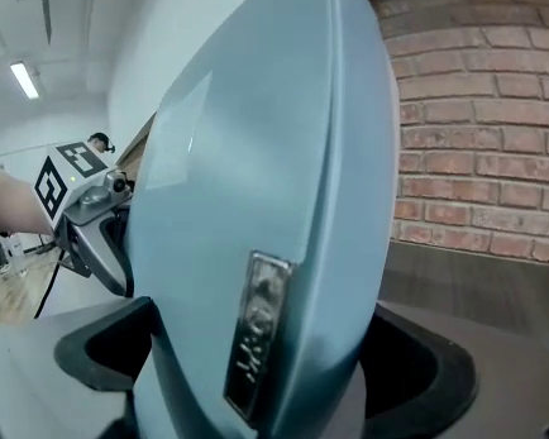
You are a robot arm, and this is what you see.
Order the point at (x=85, y=201) and the point at (x=99, y=119) by distance to the camera: which is closest? Answer: the point at (x=85, y=201)
Can you tell how far the point at (x=106, y=81) is from the camera? Answer: 2.301 metres
distance from camera to the point at (x=309, y=254)? Answer: 0.069 metres
Depth of the point at (x=428, y=147) from the viewer? Answer: 0.376 metres
